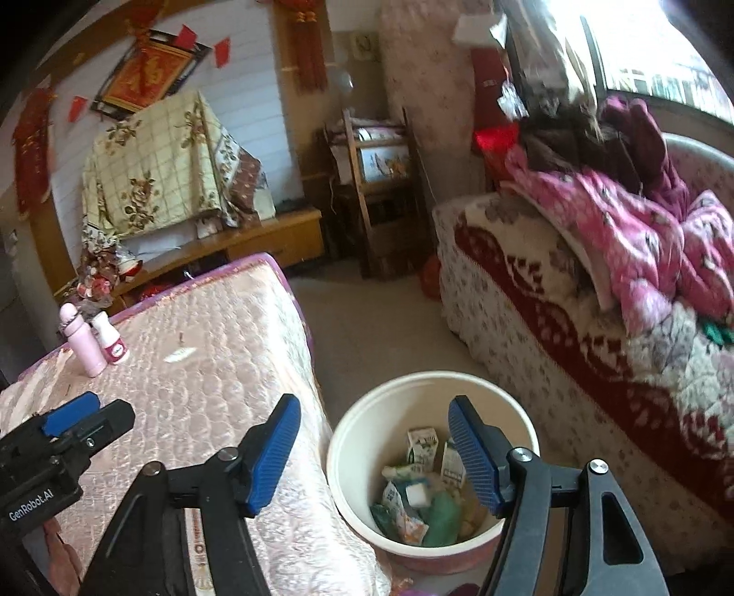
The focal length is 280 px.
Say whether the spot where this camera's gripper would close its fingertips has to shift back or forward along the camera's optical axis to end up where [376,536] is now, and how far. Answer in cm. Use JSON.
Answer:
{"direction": "forward", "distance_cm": 10.6}

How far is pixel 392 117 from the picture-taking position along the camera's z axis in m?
1.320

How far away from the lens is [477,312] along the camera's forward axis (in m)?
0.780

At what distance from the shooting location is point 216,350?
1.319 feet

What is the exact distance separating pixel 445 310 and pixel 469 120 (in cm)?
108.8

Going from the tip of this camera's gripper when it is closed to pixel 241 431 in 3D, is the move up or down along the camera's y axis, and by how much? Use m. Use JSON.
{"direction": "down", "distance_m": 0.080}

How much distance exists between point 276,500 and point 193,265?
4.954ft

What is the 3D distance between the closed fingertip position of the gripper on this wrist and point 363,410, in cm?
27.4

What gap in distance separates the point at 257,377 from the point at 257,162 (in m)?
1.512

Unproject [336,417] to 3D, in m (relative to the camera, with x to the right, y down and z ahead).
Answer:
(-0.109, 0.292, 0.838)

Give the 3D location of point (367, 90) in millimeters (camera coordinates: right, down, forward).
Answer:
(-25, -1522, 1380)

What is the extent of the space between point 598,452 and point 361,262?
1.396 m

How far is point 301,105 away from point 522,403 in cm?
188.9

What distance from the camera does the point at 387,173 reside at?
1314 millimetres

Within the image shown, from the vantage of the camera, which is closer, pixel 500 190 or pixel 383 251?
pixel 500 190

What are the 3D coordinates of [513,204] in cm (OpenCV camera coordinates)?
(35.2, -29.6, 59.3)

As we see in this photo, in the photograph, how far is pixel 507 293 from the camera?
582mm

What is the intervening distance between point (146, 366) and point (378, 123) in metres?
1.474

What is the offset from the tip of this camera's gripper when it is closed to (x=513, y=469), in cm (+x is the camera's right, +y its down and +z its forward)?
(4.1, 0.7, -6.1)

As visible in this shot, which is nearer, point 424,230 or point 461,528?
point 461,528

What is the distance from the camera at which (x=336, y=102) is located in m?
1.371

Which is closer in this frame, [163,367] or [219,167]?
[163,367]

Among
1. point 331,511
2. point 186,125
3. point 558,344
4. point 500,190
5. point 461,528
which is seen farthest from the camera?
point 186,125

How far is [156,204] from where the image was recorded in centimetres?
116.6

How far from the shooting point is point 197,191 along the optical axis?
121.6cm

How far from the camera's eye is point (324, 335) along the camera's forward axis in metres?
1.186

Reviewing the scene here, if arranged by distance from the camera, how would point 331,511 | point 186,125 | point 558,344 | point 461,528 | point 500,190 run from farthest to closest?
point 186,125, point 500,190, point 558,344, point 461,528, point 331,511
